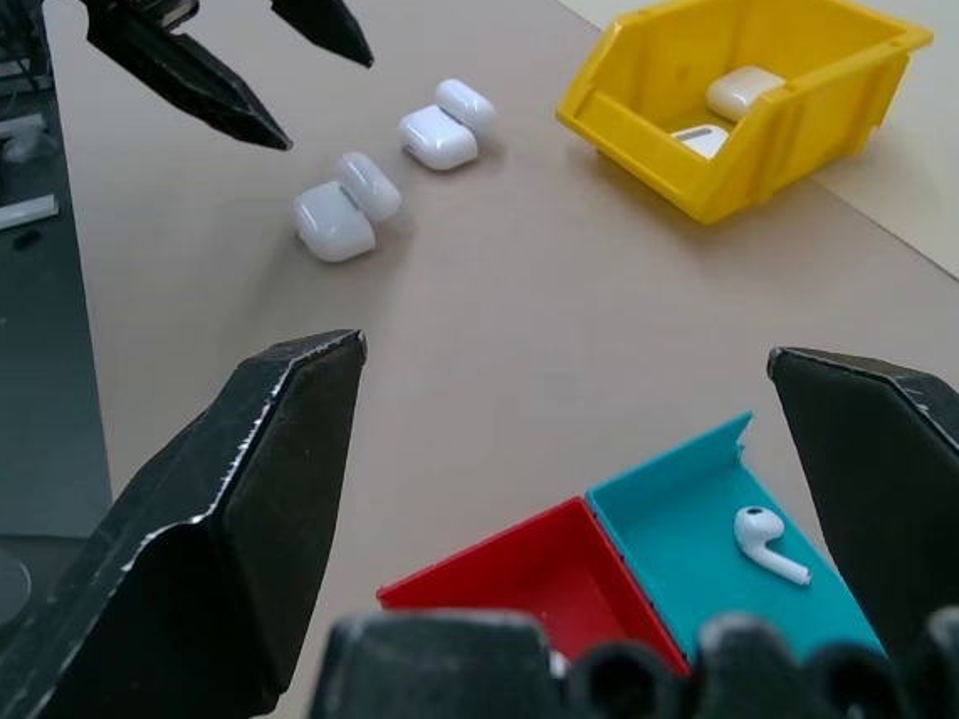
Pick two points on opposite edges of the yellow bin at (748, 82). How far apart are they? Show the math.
Actual span ≈ 15.1 cm
Endpoints: (640, 10), (854, 153)
Span in pixels = √((854 - 640)² + (153 - 10)²) = 257 px
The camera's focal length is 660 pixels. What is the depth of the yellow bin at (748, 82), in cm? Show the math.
Depth = focal length · actual span / span in pixels = 660 · 15.1 / 257 = 38.8 cm
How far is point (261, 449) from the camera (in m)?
0.06
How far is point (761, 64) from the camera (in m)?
0.43
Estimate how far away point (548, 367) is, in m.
0.29
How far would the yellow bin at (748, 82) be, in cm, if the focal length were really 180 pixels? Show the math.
Depth = focal length · actual span / span in pixels = 180 · 15.1 / 257 = 10.6 cm
